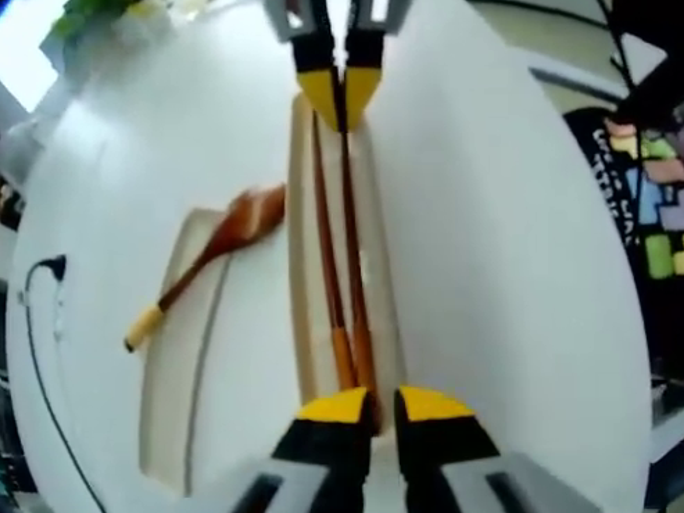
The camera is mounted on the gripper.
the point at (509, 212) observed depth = 16.1 centimetres
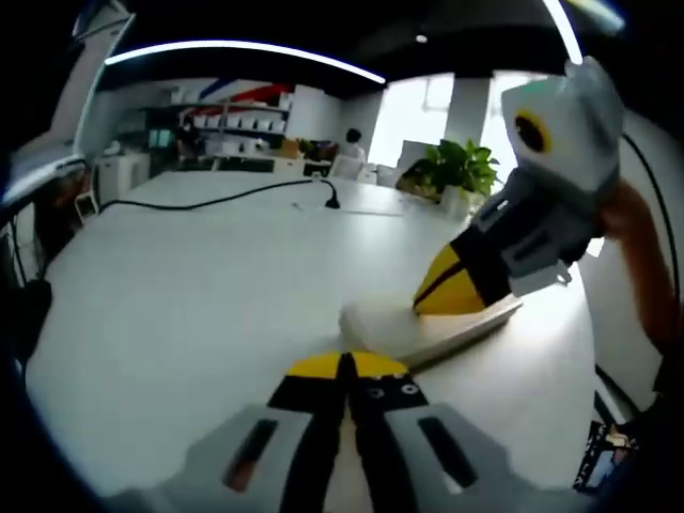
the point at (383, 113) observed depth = 368.6 centimetres
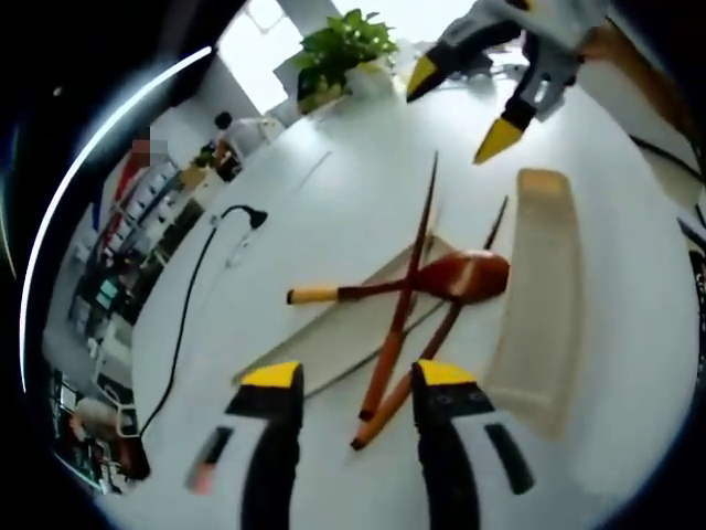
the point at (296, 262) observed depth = 25.2 centimetres
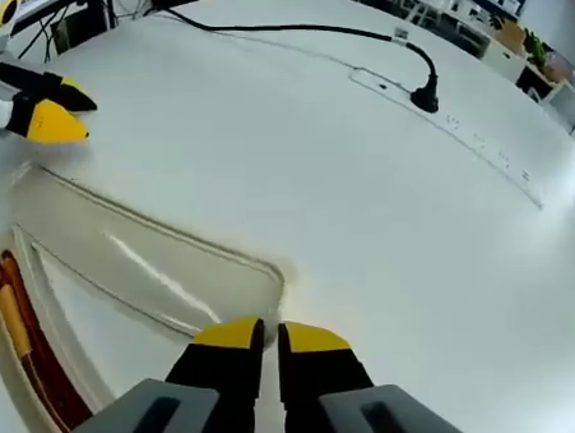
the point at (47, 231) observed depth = 12.8 centimetres
